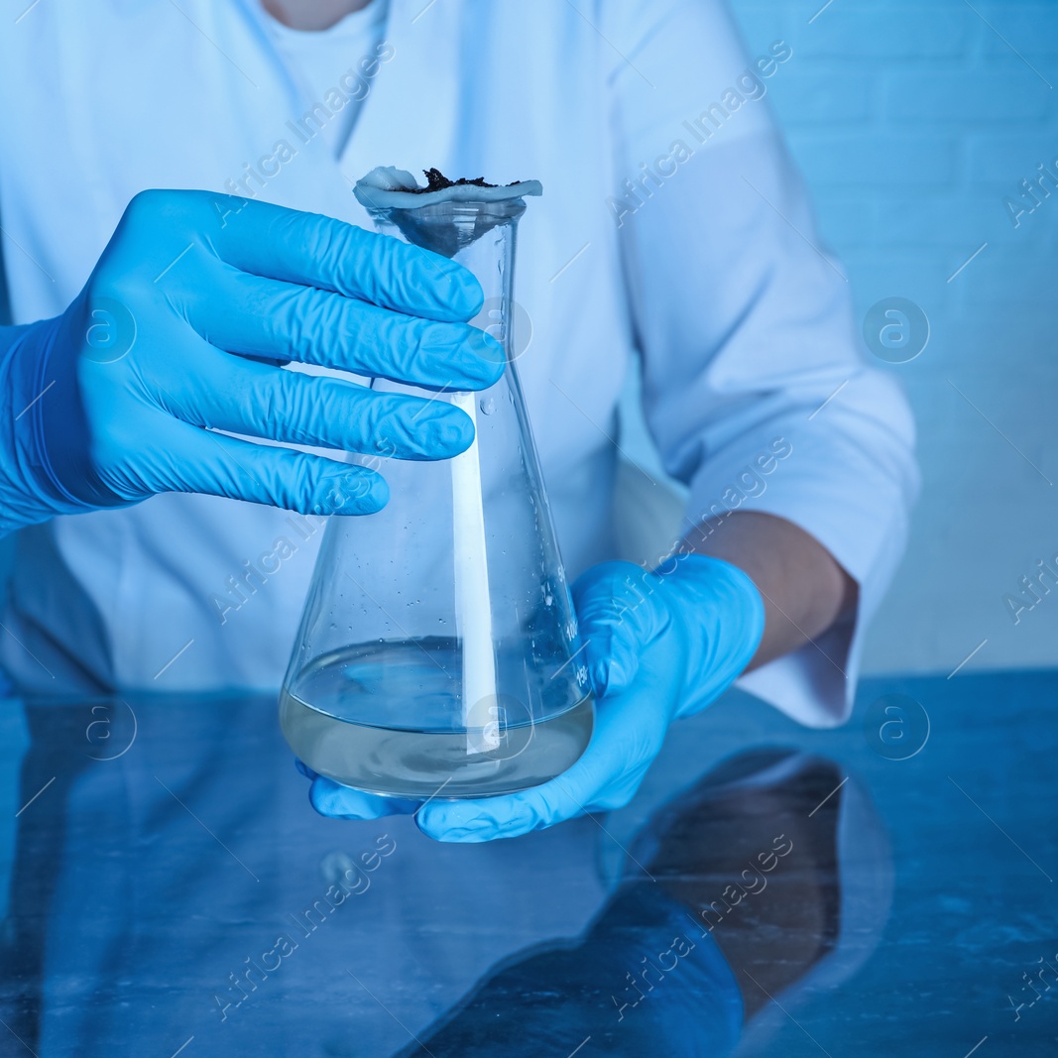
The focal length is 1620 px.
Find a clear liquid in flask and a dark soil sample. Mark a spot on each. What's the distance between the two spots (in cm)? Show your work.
Clear liquid in flask: at (401, 738), depth ~ 50.5 cm
Dark soil sample: at (446, 181), depth ~ 48.9 cm
Difference in the image plane ~ 17.0 cm
Depth difference = 50.5 - 48.9 = 1.6 cm
Straight-line distance = sqrt(difference in the image plane**2 + depth difference**2) = sqrt(17.0**2 + 1.6**2) = 17.1 cm
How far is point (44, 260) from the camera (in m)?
0.84
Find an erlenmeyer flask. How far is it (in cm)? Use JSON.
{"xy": [446, 584], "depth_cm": 51.9}
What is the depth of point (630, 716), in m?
0.60
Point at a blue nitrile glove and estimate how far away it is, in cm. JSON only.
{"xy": [200, 372], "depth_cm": 57.0}
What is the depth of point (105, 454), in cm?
58.8
